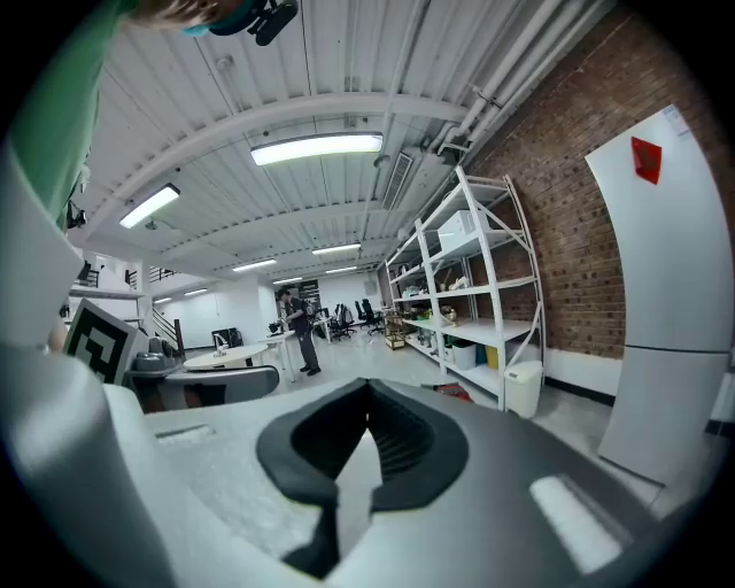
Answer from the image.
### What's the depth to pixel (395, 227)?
about 14.2 ft

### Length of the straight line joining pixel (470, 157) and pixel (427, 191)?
about 2.7 ft

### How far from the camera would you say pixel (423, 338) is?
about 9.3 ft

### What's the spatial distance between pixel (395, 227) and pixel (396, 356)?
about 10.3 ft

